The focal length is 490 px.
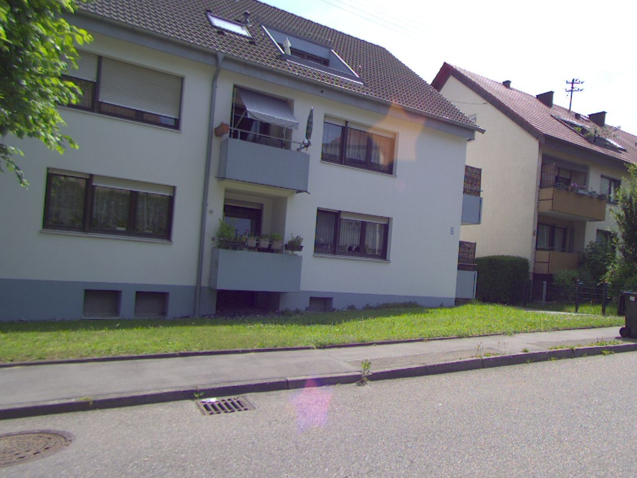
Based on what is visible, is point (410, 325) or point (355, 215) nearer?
point (410, 325)

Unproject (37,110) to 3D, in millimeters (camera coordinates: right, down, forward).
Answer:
(-4159, -1834, 7946)

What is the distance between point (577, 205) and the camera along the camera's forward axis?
21164mm

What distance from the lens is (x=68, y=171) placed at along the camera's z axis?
12185 mm

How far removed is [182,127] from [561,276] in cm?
1527

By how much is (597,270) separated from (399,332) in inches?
560

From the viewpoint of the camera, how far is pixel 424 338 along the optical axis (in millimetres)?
7835

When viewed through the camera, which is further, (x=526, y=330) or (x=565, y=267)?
(x=565, y=267)

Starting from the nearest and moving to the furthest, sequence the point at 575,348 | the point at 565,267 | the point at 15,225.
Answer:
the point at 575,348, the point at 15,225, the point at 565,267

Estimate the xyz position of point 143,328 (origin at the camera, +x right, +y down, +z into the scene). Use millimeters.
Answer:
(-2576, 1286, 7638)

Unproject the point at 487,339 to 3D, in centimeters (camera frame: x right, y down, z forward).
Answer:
(277, 158, 774)

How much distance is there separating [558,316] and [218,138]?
925cm

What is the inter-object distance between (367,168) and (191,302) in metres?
6.42

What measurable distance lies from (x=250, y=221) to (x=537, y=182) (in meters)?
13.4

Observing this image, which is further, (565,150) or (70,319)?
(565,150)

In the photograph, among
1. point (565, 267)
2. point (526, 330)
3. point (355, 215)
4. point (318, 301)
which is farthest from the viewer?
point (565, 267)

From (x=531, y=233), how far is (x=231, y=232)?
48.0 feet

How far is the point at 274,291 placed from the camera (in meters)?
14.1

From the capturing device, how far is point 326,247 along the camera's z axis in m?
14.9

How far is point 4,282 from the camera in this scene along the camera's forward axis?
441 inches

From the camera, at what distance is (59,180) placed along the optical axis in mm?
12078

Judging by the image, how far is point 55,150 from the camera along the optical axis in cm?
1154

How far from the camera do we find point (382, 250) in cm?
1567
